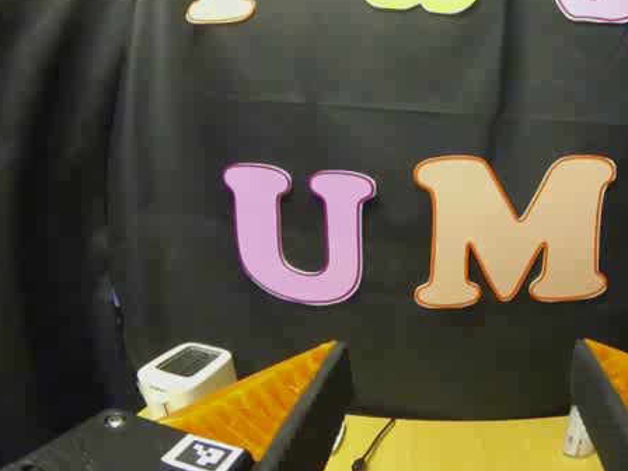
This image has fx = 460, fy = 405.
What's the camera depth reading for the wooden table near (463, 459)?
Approx. 0.711 metres.
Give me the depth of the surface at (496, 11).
Approx. 0.614 metres.
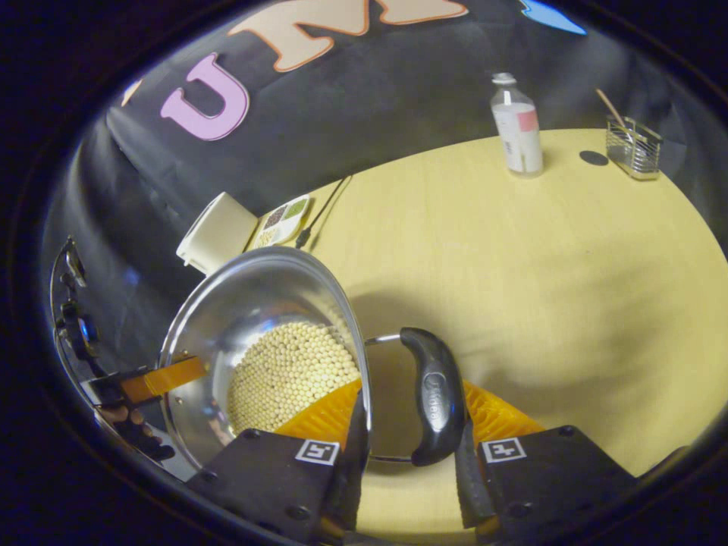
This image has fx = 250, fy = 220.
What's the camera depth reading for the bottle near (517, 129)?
Approx. 0.217 metres.
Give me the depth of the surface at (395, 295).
Approx. 0.300 metres.
